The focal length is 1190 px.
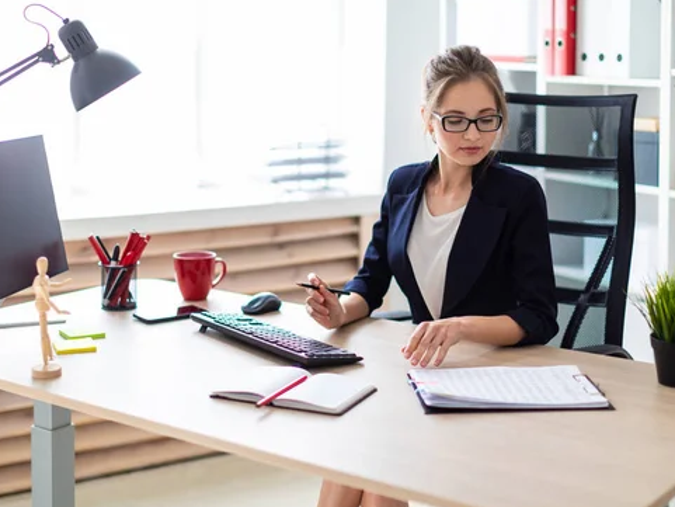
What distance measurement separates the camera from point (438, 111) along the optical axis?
2.35 metres

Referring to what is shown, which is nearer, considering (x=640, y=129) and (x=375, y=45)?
(x=640, y=129)

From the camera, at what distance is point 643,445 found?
170cm

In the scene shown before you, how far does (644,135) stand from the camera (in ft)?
11.3

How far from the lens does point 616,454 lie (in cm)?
166

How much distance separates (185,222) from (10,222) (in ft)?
4.39

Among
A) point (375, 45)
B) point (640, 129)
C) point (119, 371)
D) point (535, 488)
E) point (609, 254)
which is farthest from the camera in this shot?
point (375, 45)

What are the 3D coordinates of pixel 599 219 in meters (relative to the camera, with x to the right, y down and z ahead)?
(0.60, -0.08, 2.71)

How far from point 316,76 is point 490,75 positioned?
1.84 metres

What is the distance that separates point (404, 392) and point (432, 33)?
2.43 metres

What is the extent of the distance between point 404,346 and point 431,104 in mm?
497

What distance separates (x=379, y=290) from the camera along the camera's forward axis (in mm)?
2558

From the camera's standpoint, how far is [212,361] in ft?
7.09

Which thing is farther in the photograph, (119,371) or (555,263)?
(555,263)

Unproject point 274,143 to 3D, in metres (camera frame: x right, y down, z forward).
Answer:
(-0.22, -0.38, 4.07)

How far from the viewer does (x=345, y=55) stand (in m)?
4.22

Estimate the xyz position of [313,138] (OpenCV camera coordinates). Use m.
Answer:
(-0.08, -0.41, 4.18)

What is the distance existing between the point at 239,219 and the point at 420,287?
1.38 meters

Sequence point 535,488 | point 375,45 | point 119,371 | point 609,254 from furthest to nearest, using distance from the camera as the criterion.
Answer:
point 375,45 → point 609,254 → point 119,371 → point 535,488

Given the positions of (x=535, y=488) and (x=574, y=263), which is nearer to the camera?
(x=535, y=488)

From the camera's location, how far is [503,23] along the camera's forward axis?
12.6 ft

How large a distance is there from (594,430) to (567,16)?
203 centimetres

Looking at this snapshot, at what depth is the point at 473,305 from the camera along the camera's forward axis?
8.09 feet
